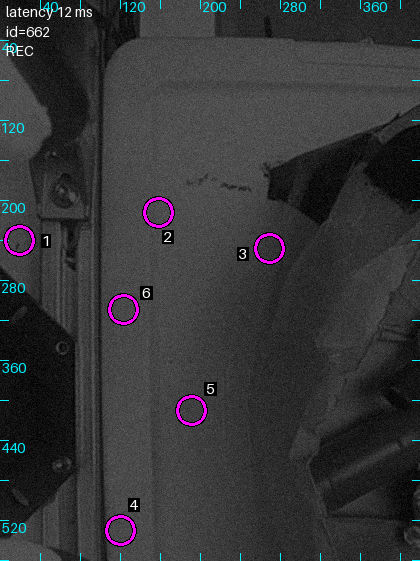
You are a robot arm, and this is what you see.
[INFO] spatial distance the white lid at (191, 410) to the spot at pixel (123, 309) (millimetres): 65
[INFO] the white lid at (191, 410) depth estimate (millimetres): 276
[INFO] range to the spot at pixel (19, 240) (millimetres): 290
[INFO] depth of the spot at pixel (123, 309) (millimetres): 282
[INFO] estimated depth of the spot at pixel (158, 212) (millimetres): 290
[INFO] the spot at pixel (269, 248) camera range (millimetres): 289
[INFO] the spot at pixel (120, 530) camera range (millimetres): 266
